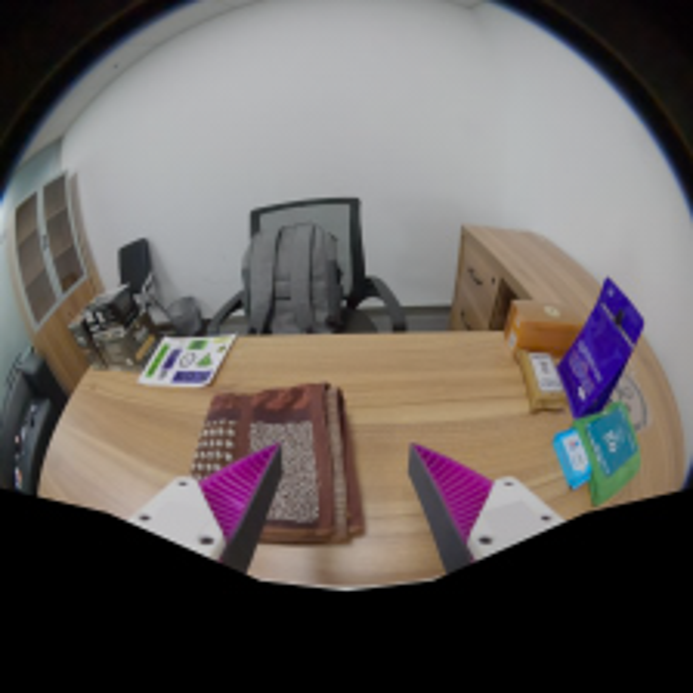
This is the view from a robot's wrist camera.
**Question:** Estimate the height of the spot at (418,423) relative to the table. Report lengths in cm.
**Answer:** approximately 0.0 centimetres

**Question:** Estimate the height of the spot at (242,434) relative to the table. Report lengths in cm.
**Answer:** approximately 4.8 centimetres

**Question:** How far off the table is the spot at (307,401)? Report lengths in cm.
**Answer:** approximately 5.5 centimetres

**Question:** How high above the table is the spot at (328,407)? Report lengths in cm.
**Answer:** approximately 5.3 centimetres

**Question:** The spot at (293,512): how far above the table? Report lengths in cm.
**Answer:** approximately 3.3 centimetres

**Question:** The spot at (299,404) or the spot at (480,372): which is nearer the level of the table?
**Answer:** the spot at (480,372)

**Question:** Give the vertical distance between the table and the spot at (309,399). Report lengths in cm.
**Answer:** approximately 5.7 centimetres

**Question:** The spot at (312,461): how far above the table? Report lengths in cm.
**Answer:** approximately 3.9 centimetres

